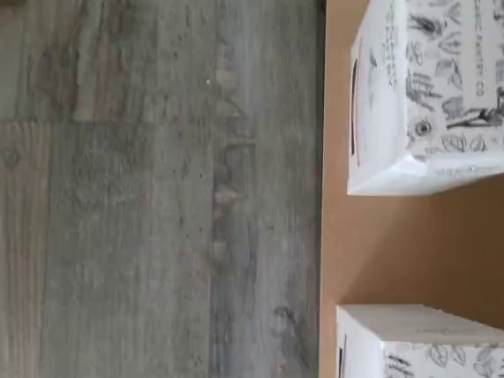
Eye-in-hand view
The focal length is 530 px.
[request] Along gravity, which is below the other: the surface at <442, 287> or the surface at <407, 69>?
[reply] surface at <442, 287>
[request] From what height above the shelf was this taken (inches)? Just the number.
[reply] 16.3
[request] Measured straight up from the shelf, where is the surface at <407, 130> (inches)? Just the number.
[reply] 7.1
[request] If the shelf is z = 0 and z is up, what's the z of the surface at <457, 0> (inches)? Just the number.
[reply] 7.2
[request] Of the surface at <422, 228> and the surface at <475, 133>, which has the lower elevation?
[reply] surface at <422, 228>
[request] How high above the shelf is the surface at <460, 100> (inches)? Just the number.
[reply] 7.3
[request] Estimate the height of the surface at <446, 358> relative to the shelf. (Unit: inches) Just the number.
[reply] 7.3
